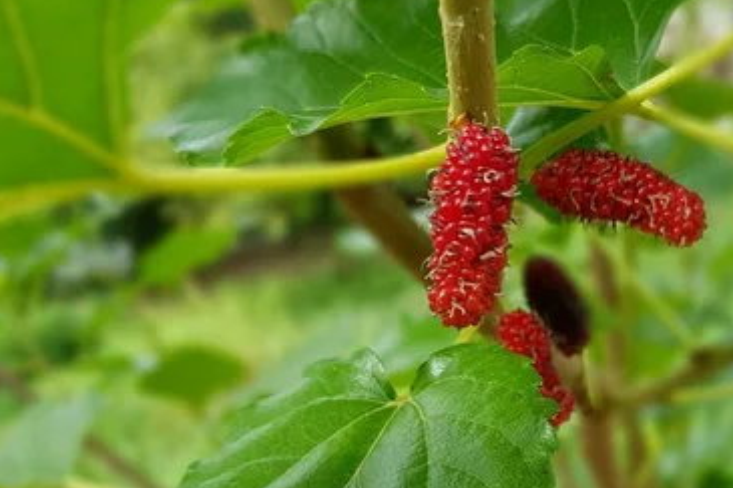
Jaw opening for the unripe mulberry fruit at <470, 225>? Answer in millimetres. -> 10
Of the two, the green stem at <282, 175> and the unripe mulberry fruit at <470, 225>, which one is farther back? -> green stem
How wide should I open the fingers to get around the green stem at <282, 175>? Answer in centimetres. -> 0.4
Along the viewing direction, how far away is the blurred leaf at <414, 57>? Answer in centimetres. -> 23.9
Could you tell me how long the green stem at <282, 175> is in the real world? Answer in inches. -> 1.9
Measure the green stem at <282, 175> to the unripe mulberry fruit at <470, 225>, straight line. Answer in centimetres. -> 4.6
